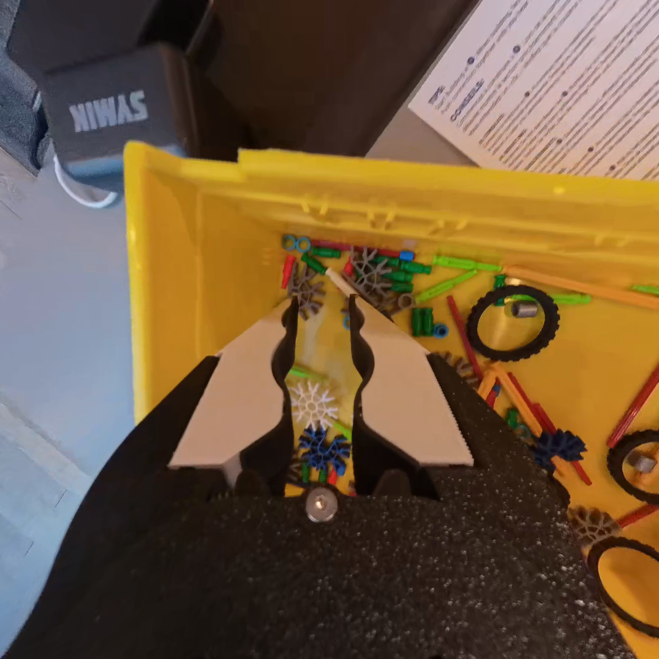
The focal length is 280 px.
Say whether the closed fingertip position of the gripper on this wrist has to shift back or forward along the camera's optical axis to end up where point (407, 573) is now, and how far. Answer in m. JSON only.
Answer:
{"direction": "back", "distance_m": 0.109}

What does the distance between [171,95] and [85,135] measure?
0.047m

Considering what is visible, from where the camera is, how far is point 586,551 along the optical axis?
0.182m

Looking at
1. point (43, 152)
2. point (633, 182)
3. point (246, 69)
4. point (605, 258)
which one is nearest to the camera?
point (633, 182)

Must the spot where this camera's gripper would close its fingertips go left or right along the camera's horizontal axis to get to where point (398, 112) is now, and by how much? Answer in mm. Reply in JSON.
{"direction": "right", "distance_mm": 38}

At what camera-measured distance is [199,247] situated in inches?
4.24

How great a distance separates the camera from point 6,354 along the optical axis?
243mm

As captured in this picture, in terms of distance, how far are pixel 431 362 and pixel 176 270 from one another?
0.312 ft

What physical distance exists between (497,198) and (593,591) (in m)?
0.079

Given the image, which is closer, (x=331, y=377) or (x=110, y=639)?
(x=110, y=639)

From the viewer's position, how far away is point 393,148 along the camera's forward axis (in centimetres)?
15.5

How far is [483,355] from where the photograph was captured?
16.8 centimetres

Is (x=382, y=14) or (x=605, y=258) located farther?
(x=382, y=14)

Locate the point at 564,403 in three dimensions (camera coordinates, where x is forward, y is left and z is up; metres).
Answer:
(0.166, -0.141, -0.045)

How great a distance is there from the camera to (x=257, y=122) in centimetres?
16.6

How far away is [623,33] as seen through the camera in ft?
0.410

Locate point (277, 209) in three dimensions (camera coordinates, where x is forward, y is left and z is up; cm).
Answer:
(11.4, 2.1, 4.9)

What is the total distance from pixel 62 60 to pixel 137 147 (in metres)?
0.152

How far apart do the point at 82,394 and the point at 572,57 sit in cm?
39.1

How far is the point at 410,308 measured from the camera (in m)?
0.171

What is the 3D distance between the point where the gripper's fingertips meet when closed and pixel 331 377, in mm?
60

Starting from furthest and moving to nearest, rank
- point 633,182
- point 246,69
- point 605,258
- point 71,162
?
point 246,69, point 71,162, point 605,258, point 633,182

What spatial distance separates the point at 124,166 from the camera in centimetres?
8.0

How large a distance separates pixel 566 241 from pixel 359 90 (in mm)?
133

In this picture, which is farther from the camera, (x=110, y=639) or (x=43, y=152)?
(x=43, y=152)

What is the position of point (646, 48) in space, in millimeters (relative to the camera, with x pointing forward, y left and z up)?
(124, -143, 127)

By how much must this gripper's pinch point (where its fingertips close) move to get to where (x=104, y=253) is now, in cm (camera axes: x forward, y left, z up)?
(5.1, 16.6, 4.1)
